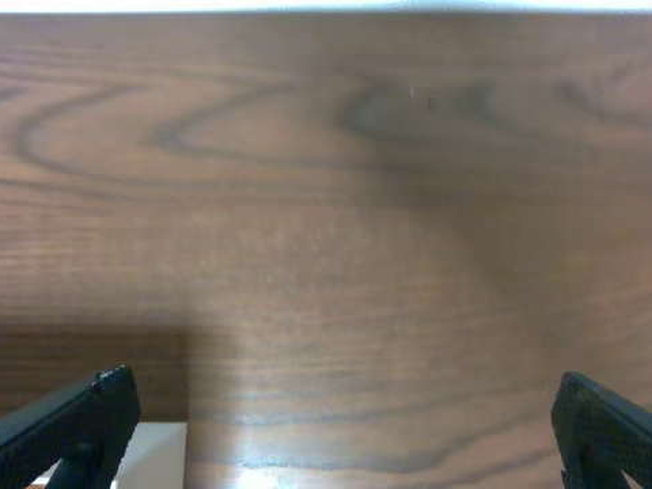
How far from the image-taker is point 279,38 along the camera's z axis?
340 mm

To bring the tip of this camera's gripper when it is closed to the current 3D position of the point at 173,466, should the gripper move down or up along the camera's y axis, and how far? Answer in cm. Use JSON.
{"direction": "down", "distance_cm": 9.8}

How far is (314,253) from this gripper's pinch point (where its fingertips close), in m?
0.218

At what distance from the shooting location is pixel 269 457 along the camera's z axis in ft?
0.938

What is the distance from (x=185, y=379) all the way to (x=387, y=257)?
0.159m

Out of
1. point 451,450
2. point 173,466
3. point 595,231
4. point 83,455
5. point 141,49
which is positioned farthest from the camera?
point 141,49

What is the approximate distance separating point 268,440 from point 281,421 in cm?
1.5

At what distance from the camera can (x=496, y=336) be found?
0.299m

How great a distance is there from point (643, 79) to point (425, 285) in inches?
9.50

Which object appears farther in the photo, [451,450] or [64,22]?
[64,22]

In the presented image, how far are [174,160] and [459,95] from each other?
0.717ft

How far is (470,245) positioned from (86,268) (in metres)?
0.270

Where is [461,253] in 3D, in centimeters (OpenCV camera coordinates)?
(9.6, 0.6, 31.0)

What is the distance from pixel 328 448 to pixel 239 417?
61mm

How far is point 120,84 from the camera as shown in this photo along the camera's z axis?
333mm

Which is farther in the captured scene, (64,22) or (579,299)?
(64,22)

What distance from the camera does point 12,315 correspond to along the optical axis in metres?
0.303

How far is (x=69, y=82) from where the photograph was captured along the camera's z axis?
13.15 inches

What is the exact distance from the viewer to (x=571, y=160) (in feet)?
1.058

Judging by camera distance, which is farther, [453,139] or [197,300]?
[453,139]

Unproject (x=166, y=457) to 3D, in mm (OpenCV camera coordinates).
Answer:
(-91, 122, 255)

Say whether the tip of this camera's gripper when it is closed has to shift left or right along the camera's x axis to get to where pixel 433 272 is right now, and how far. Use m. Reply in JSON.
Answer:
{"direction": "right", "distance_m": 0.073}

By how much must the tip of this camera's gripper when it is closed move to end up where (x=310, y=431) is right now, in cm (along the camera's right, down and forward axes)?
(-1.3, 8.8, 19.4)

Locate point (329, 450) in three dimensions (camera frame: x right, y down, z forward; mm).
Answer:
(3, 134, 286)

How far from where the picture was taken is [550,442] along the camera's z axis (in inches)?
11.28

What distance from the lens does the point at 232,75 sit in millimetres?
335

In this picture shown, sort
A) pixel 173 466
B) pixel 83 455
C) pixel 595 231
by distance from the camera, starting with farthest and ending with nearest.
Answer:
pixel 595 231 > pixel 173 466 > pixel 83 455
